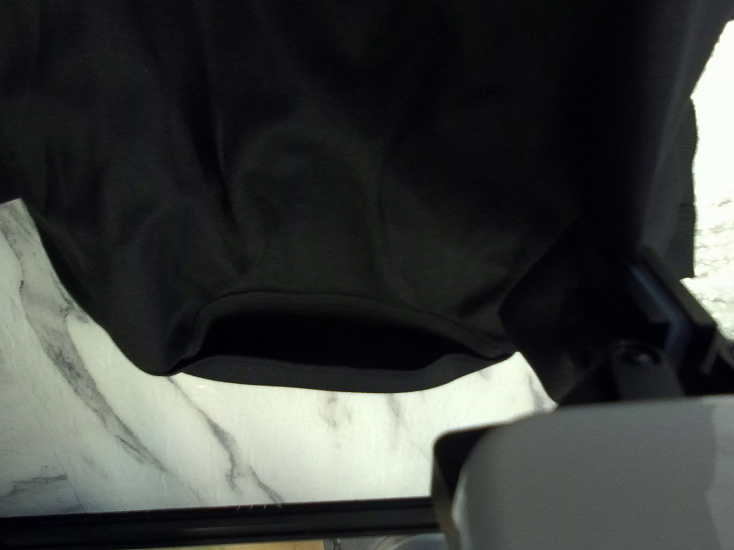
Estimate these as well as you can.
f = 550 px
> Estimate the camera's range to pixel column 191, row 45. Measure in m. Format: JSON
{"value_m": 0.202}
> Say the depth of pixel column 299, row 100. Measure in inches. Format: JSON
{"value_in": 7.9}
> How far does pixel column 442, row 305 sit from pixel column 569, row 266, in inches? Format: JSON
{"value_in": 4.4}
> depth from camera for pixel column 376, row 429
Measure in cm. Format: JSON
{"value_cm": 33.0}
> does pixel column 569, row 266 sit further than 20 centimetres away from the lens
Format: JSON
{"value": false}
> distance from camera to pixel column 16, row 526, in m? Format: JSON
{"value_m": 0.367}
